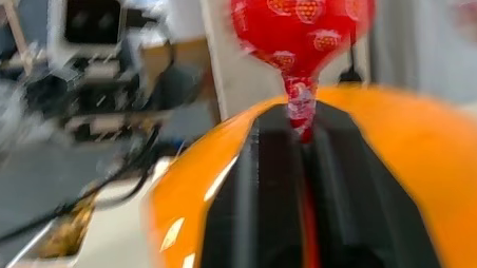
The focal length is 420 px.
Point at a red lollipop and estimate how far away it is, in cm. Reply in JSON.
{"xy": [302, 14], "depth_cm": 8.2}
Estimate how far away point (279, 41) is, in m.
0.084
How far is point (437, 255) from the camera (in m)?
0.061
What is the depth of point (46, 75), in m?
0.267
